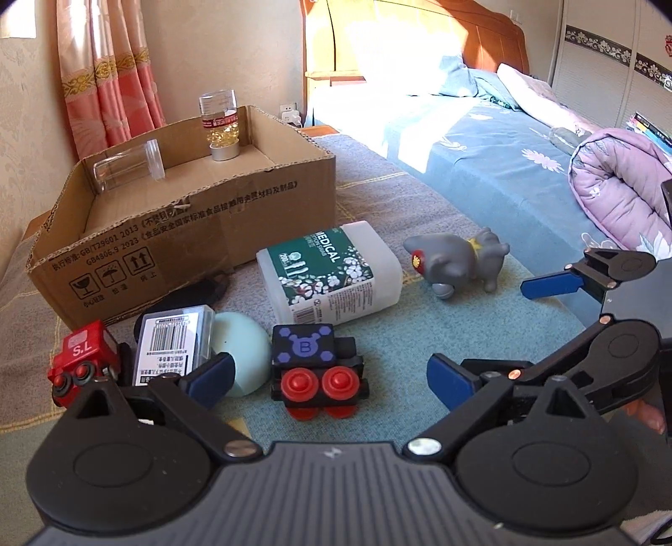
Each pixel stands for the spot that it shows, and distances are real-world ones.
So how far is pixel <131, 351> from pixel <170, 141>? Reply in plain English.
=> Around 11.6 inches, point to point.
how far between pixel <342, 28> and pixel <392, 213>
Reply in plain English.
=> Best guess: 50.1 inches.
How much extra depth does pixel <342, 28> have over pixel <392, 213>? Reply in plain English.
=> Something like 28.8 inches.
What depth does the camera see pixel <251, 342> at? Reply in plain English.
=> The depth is 7.0 inches.
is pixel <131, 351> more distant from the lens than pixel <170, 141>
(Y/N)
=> N.
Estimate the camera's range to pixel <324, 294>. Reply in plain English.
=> It's about 7.2 inches away.
